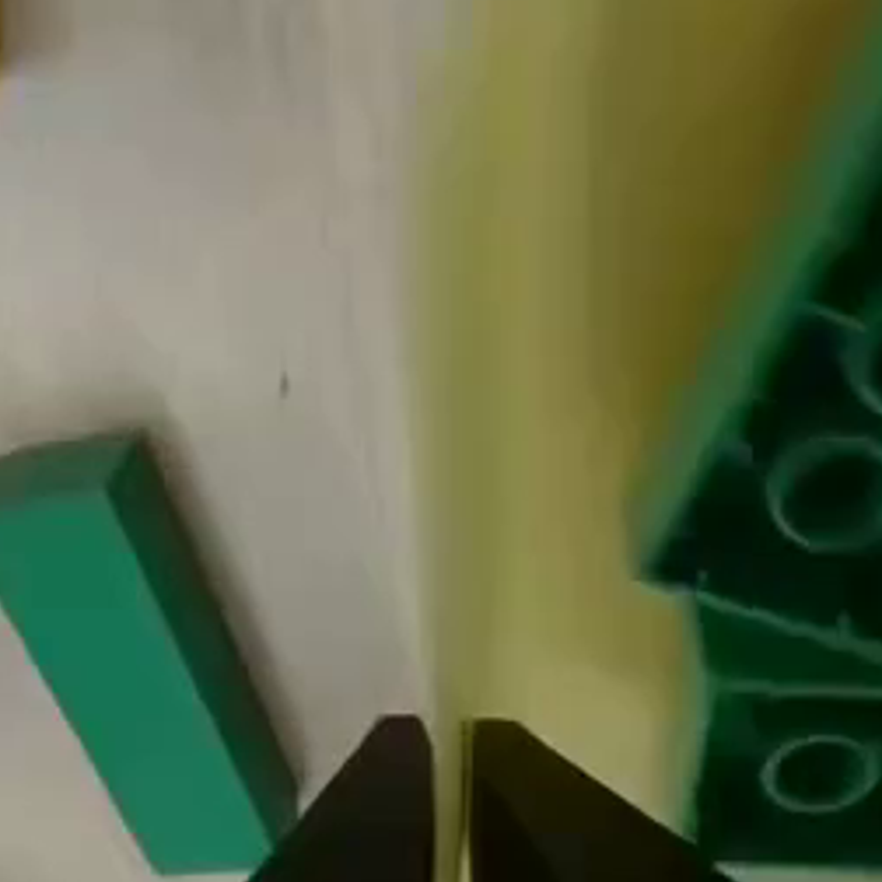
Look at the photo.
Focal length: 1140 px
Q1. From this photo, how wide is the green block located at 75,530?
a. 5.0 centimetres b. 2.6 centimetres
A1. b

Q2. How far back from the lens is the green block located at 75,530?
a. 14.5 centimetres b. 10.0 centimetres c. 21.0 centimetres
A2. a

